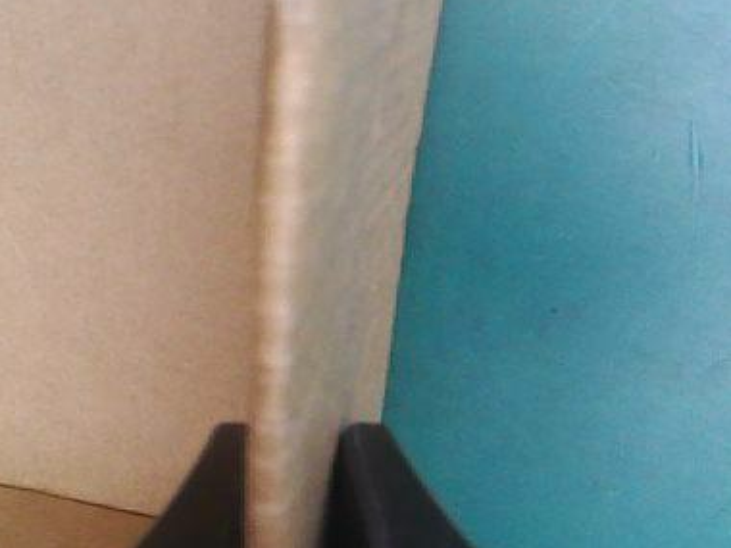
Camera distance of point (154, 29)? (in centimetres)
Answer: 16.9
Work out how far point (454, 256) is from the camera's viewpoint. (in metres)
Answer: 0.179
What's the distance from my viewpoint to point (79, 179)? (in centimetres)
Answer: 17.8
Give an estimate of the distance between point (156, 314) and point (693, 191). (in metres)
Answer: 0.101
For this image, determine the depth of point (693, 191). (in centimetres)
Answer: 17.0
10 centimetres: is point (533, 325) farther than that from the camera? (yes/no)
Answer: Yes
